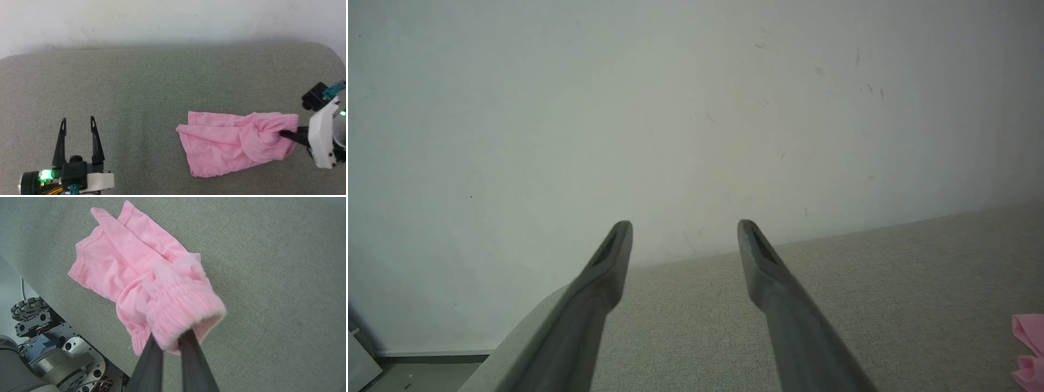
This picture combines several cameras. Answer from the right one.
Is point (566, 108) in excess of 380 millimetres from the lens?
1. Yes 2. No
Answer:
1
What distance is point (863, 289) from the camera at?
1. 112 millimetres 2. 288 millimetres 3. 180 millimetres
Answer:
2
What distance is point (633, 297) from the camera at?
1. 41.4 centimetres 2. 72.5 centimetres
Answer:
1
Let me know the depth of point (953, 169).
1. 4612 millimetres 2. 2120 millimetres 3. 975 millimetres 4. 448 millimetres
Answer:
4
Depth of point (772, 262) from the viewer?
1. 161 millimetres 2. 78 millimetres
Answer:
2
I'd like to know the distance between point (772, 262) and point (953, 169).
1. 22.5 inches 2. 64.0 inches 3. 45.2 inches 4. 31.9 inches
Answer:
1
